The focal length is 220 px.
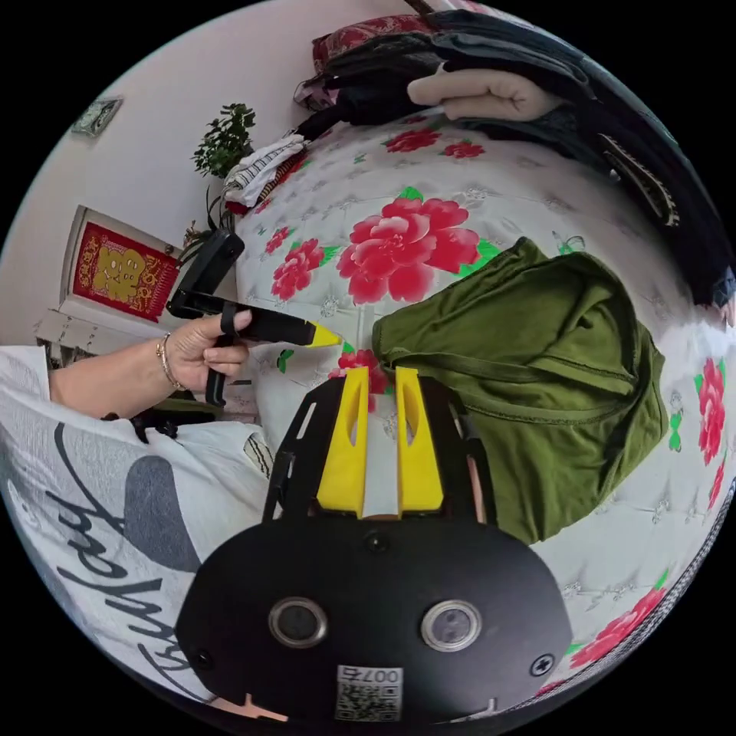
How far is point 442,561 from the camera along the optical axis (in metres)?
0.038

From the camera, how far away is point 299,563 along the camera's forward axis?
0.126 feet
